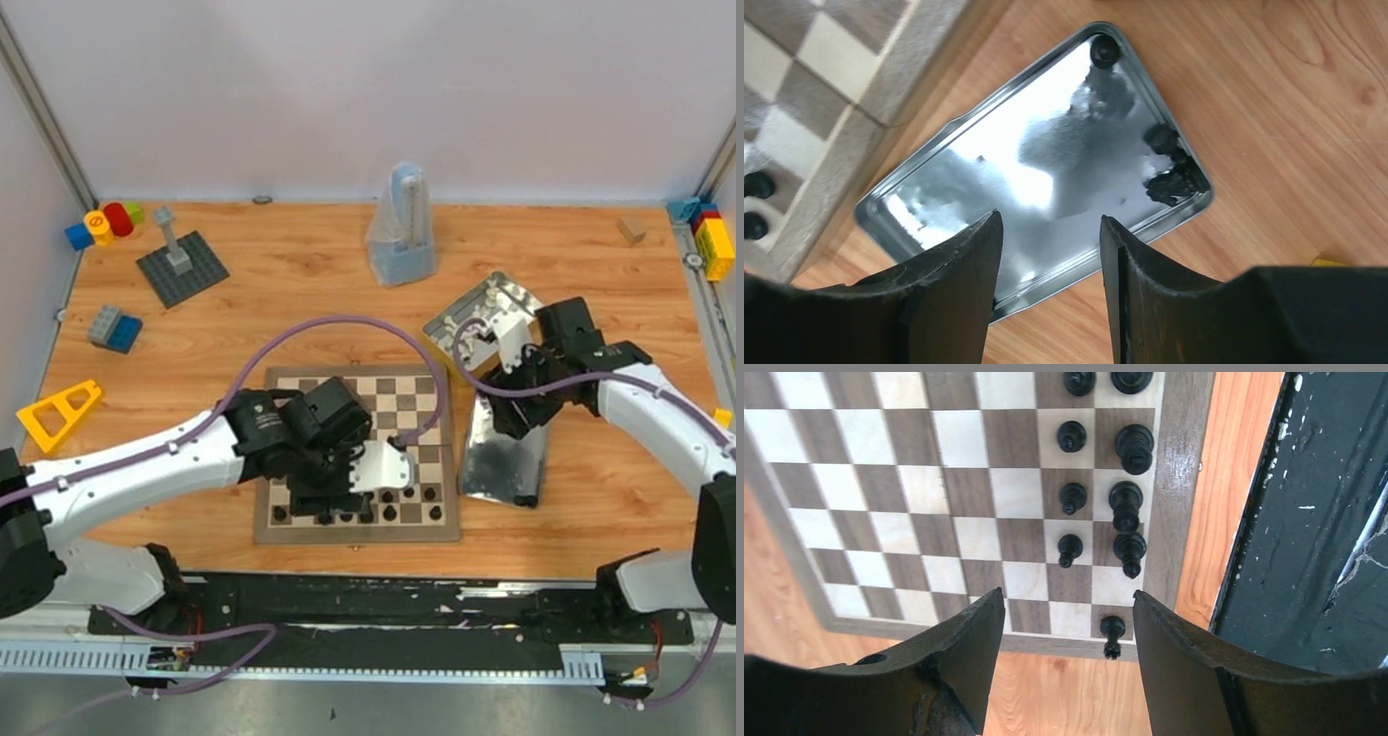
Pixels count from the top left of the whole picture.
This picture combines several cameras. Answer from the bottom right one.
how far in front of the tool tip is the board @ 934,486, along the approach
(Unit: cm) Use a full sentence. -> Along the gripper's pointing direction, the board @ 934,486 lies ahead of the fingertips by 7.6 centimeters.
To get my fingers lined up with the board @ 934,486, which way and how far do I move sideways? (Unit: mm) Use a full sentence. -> Taken left-right from the claw, the board @ 934,486 is located 82 millimeters to the left.
